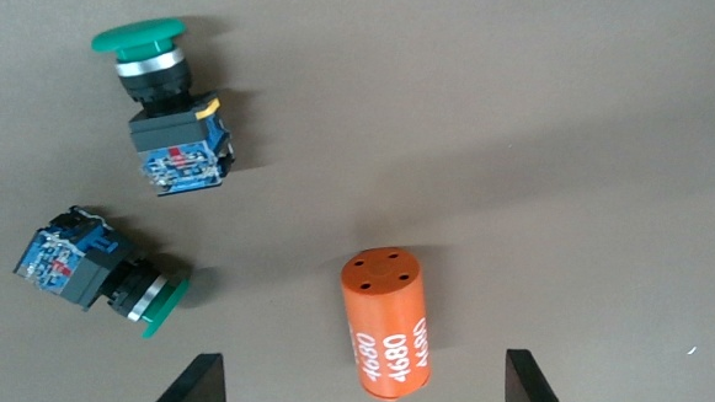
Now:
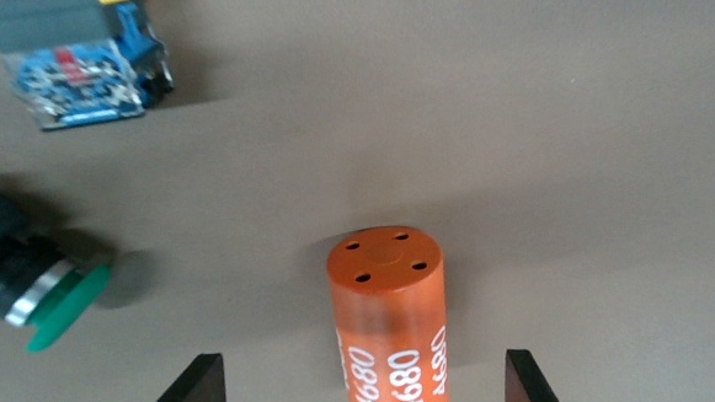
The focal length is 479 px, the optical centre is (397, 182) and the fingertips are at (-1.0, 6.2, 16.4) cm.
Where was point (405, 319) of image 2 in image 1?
[395, 313]
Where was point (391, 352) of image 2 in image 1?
[386, 336]
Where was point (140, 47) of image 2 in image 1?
[217, 138]
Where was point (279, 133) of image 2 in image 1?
[307, 186]
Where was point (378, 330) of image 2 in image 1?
[377, 321]
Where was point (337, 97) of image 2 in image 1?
[348, 162]
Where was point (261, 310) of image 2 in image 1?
[293, 307]
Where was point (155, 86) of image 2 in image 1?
[226, 161]
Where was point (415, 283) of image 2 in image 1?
[401, 289]
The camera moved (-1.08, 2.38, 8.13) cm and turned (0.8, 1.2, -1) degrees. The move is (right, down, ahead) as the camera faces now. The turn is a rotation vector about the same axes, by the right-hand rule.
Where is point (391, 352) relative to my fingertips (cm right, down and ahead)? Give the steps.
In image 1: (386, 336)
Lens distortion: small
Without the rotation = (386, 336) rotated by (-0.8, -1.2, 1) degrees = (373, 343)
Disparity in x = 373 - 391 = -18 px
Pixels from centre = 373 - 397 = -24 px
Depth = (focal length * move right - pixels from centre * move ahead) / disparity = (479 * (-1.08) - (-24) * 8.13) / (-18) = (-517.32 - (-195.12)) / (-18) = -322.2 / (-18) = 17.9 cm
Right of the camera = (x - centre x) * depth / focal length = (391 - 397) * 17.9 / 479 = -0.2 cm
Down from the camera = (y - centre y) * depth / focal length = (352 - 182) * 17.9 / 479 = 6.4 cm
Offset = (right, down, depth) - fingertips = (-0.2, 6.4, 17.9) - (-1.0, 6.2, 16.4) = (0.8, 0.2, 1.5) cm
Would closing now pinch that exact spot? maybe
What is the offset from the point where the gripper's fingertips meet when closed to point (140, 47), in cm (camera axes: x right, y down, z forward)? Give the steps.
In image 1: (217, 138)
Lens distortion: small
Without the rotation = (217, 138) rotated by (-0.8, -1.2, 1) degrees = (206, 141)
Disparity in y = 141 - 47 = 94 px
Pixels from centre = 141 - 182 = -41 px
Depth = (focal length * move down - pixels from centre * move ahead) / disparity = (479 * 2.38 - (-41) * 8.13) / 94 = (1140.02 - (-333.33)) / 94 = 1473.35 / 94 = 15.7 cm
Right of the camera ~ -8.6 cm
Down from the camera ~ -4.5 cm
Offset = (right, down, depth) - fingertips = (-8.6, -4.5, 15.7) - (-1.0, 6.2, 16.4) = (-7.6, -10.7, -0.7) cm
Would closing now pinch that exact spot? no
